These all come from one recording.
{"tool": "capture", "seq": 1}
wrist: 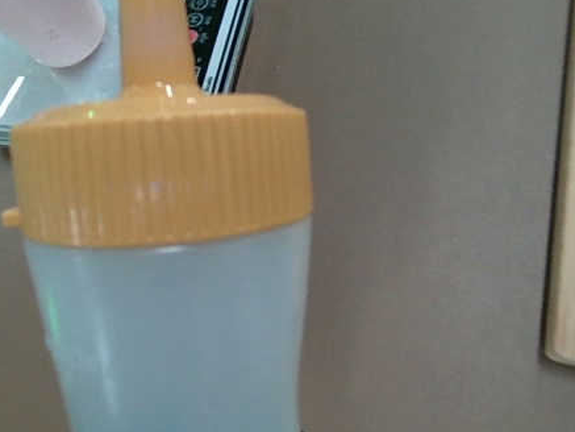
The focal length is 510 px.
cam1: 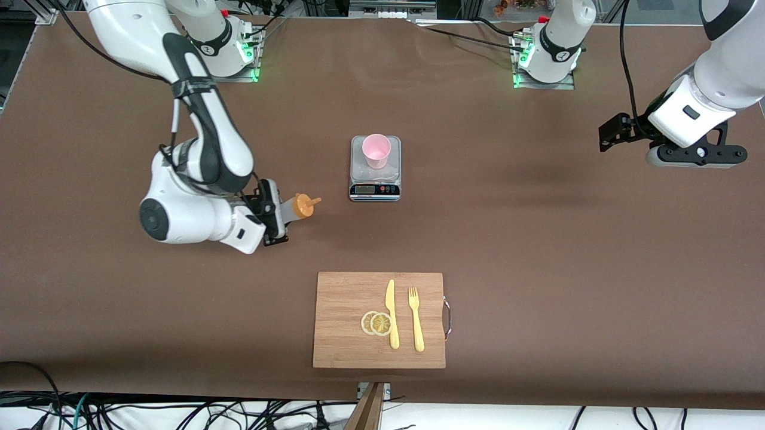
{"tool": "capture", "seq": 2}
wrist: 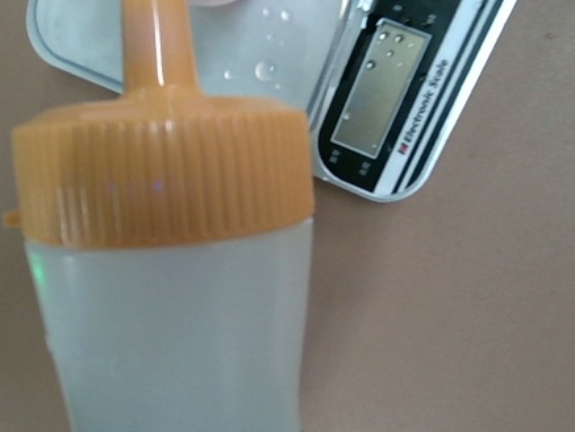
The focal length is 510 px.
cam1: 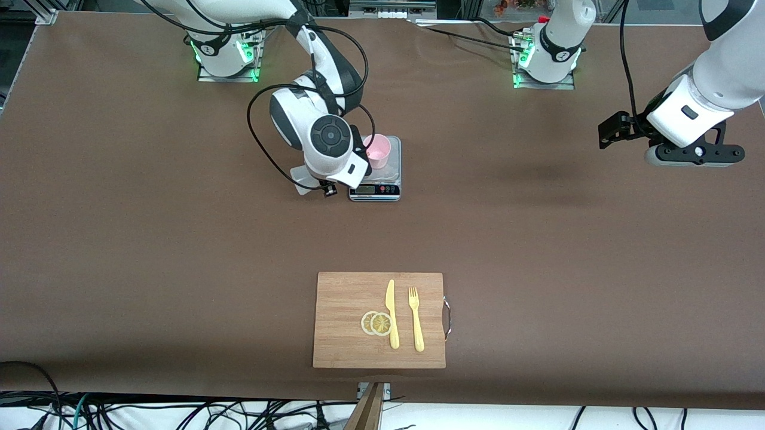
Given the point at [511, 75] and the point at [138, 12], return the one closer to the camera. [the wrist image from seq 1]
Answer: the point at [138, 12]
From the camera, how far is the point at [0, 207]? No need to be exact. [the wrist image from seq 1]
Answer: 360mm
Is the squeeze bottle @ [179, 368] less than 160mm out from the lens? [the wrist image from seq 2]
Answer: yep
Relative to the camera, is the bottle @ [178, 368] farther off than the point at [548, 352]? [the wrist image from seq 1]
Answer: nope
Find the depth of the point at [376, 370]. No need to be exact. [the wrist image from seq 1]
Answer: 276mm
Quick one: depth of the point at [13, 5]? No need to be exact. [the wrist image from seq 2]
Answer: 275mm
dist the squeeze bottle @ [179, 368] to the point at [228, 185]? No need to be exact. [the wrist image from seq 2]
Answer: 27mm
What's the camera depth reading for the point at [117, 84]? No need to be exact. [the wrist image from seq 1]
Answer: 330mm
